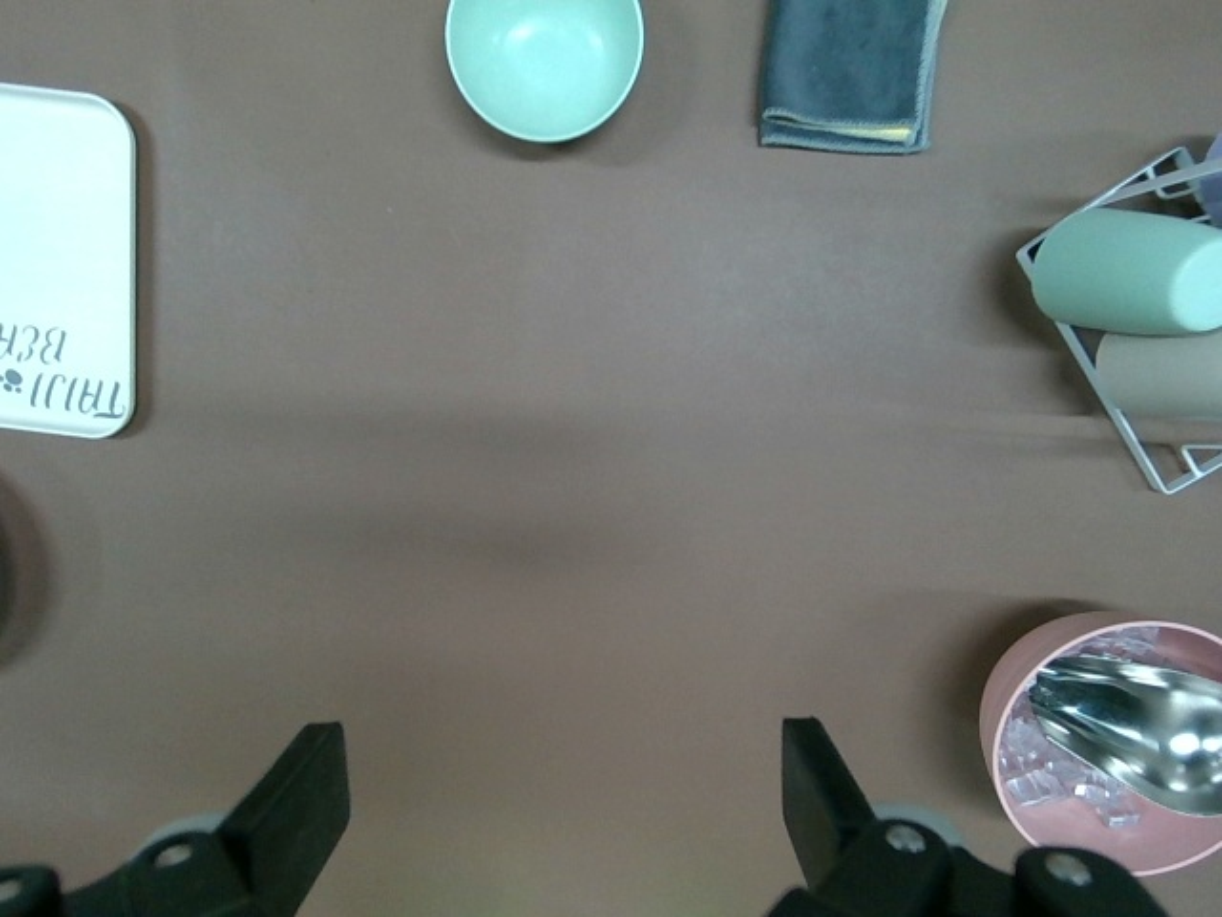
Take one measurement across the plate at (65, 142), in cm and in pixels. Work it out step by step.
Physical size: about 26.6 cm
Opposite edges: (67, 92), (67, 434)
Size in pixels = 434 - 92 = 342 px
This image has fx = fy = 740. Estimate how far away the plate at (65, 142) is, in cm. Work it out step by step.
Depth = focal length * physical size / size in pixels = 740 * 26.6 / 342 = 57.6 cm
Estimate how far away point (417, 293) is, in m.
0.579
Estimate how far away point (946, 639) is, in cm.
60.4
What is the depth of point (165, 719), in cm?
64.7
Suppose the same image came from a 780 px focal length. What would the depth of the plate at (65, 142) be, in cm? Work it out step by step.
Depth = focal length * physical size / size in pixels = 780 * 26.6 / 342 = 60.7 cm
